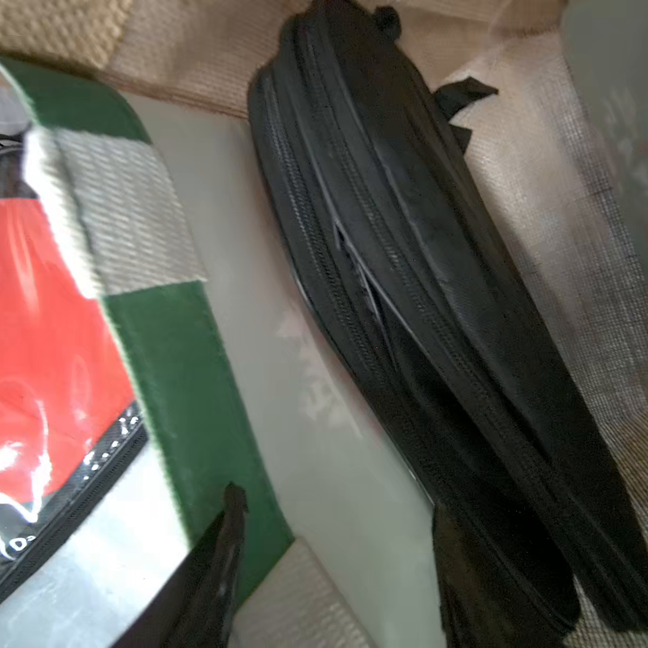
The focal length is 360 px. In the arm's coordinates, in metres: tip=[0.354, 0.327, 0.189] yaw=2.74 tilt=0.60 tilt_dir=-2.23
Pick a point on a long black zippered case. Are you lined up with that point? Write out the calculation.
Long black zippered case: at (427, 316)
Where the gripper would land if lowered straight down: (303, 427)
Offset right in the picture ≈ 0.035 m
Offset up in the picture ≈ 0.055 m
Picture right, in the arm's axes = (cos(yaw), sin(yaw)) = (cos(2.74), sin(2.74)) = (-0.920, 0.391)
Picture up, in the arm's axes = (-sin(yaw), cos(yaw)) = (-0.391, -0.920)
Move = offset right × picture right + offset up × picture up = 0.035 × (-0.920, 0.391) + 0.055 × (-0.391, -0.920) = (-0.054, -0.037) m
Target = tip + move = (0.354, 0.327) + (-0.054, -0.037) = (0.300, 0.290) m
Length of the move = √((-0.054)² + (-0.037)²) = 0.065 m
Lined up (within 0.02 m)? 0.065 ≥ 0.02, so no
